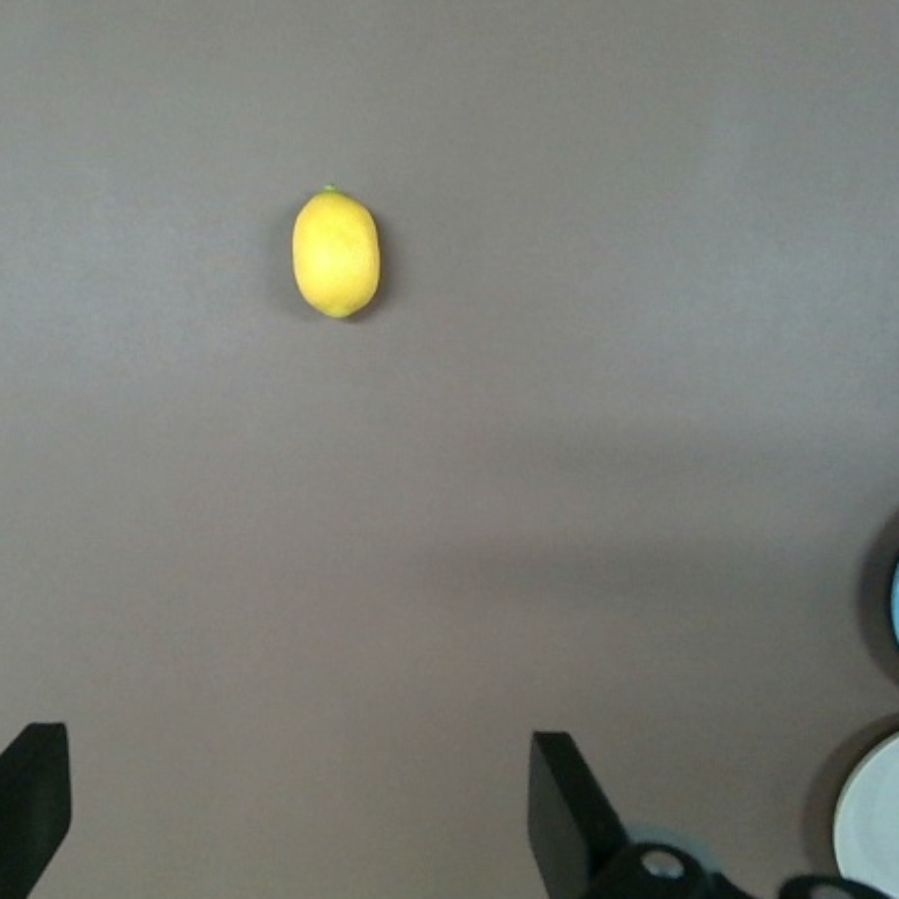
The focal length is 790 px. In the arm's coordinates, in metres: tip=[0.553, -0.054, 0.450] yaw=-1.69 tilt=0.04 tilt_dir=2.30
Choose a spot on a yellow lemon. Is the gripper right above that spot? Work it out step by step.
Yellow lemon: at (336, 237)
Spot straight below the gripper: (353, 483)
Offset right in the picture ≈ -0.007 m
Offset up in the picture ≈ 0.177 m
Picture right, in the arm's axes = (cos(yaw), sin(yaw)) = (cos(-1.69), sin(-1.69)) = (-0.119, -0.993)
Picture up, in the arm's axes = (-sin(yaw), cos(yaw)) = (0.993, -0.119)
Move = offset right × picture right + offset up × picture up = -0.007 × (-0.119, -0.993) + 0.177 × (0.993, -0.119) = (0.177, -0.014) m
Target = tip + move = (0.553, -0.054) + (0.177, -0.014) = (0.730, -0.068) m
Length of the move = √(0.177² + (-0.014)²) = 0.178 m
Lined up (within 0.02 m)? 0.178 ≥ 0.02, so no
